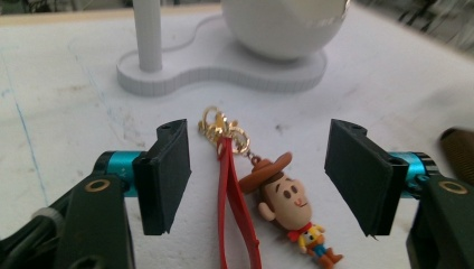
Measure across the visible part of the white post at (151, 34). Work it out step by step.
Physical span ≈ 1.9 cm
Opposite edges: (137, 36), (160, 34)
Apparent span = √((160 − 137)² + (36 − 34)²) = 23 px
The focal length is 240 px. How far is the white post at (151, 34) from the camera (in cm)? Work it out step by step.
Depth = focal length × physical span ÷ apparent span = 240 × 1.9 ÷ 23 = 19.8 cm
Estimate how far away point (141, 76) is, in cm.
21.4
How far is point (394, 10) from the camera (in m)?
3.179
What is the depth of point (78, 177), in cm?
15.1
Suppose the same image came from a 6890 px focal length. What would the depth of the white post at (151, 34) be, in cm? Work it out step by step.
Depth = focal length × physical span ÷ apparent span = 6890 × 1.9 ÷ 23 = 569.2 cm
